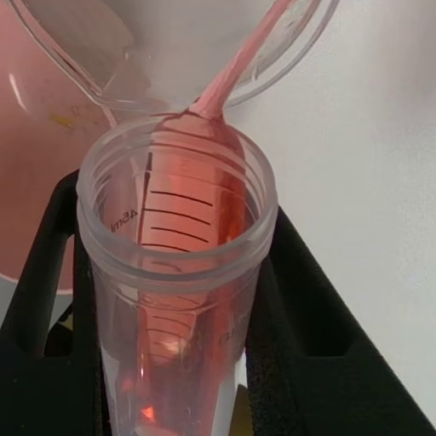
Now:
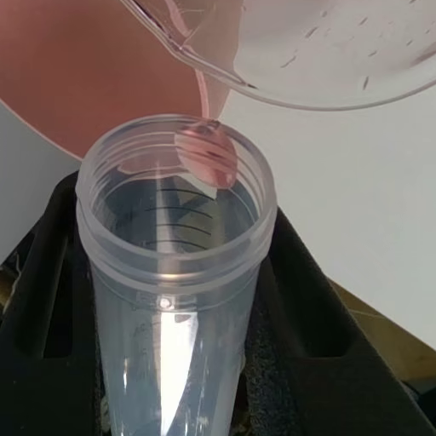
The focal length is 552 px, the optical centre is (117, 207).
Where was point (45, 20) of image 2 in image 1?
out of view
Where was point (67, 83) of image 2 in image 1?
[7, 210]
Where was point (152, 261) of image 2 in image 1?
moved
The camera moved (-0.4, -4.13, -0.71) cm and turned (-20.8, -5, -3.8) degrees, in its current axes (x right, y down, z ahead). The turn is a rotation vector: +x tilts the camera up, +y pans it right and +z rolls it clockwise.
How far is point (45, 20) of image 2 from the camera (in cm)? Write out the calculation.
Match in image 1: out of view, so can't triangulate
Estimated depth ~ 27.3 cm
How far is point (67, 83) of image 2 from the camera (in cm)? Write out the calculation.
Match in image 1: (7, 210)
Lens distortion: small
Corrected for the turn = (7, 210) rotated by (20.8, 5, 3.8) degrees = (58, -4)
Shift in y = -4 - 83 = -87 px
Pixels from centre = -4 - 207 = -211 px
Depth = (focal length * move down - pixels from centre * move ahead) / shift = (552 * (-4.13) - (-211) * (-0.71)) / (-87) = (-2279.76 - 149.81) / (-87) = -2429.57 / (-87) = 27.9 cm
